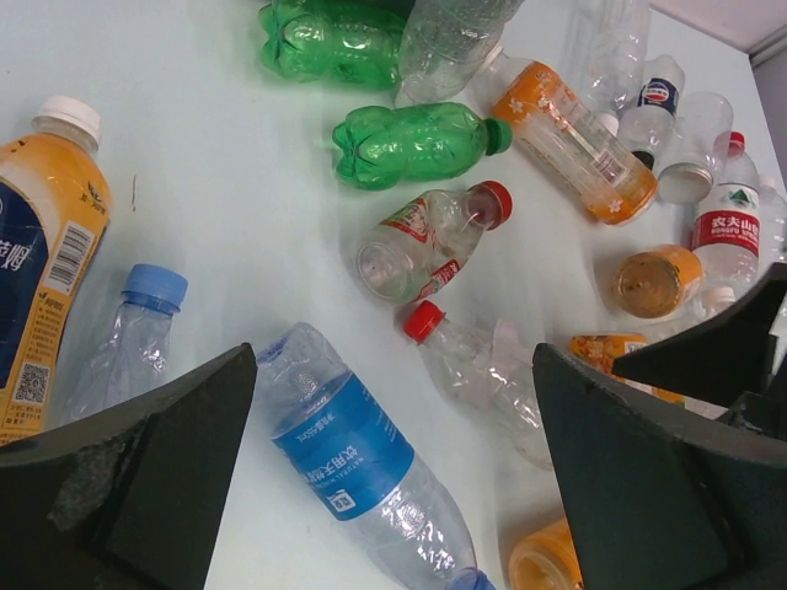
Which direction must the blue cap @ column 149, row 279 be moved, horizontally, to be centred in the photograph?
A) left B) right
B)
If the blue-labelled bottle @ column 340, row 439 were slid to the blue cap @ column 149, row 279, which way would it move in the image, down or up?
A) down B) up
B)
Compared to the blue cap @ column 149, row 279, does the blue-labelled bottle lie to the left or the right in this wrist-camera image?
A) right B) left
A)
